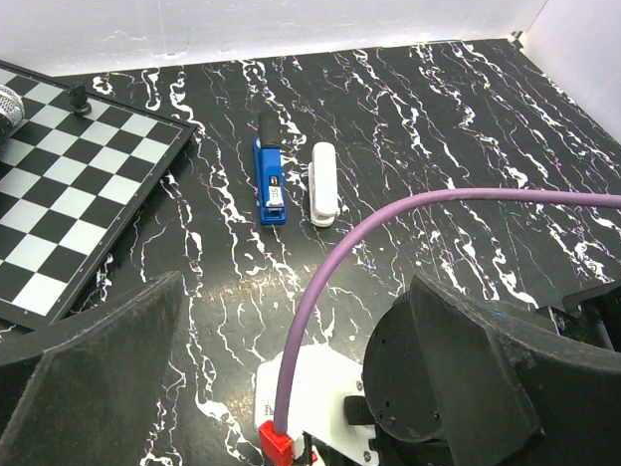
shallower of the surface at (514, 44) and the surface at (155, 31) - The surface at (155, 31)
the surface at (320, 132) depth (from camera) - 59.6 centimeters
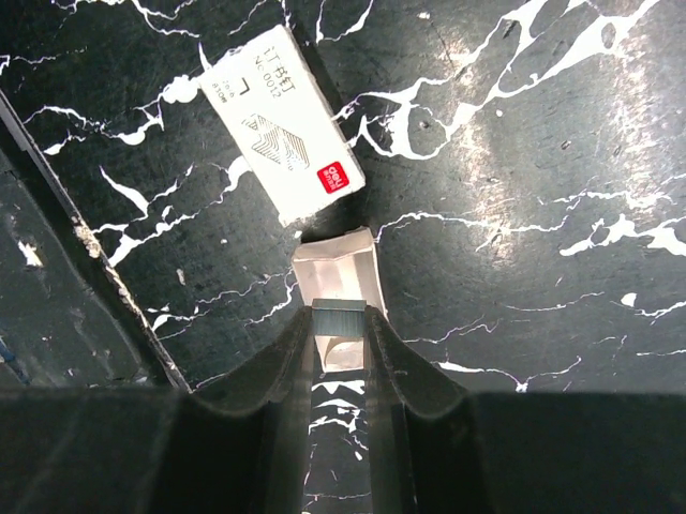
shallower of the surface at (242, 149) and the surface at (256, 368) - The surface at (256, 368)
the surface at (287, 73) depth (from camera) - 12.3 centimeters
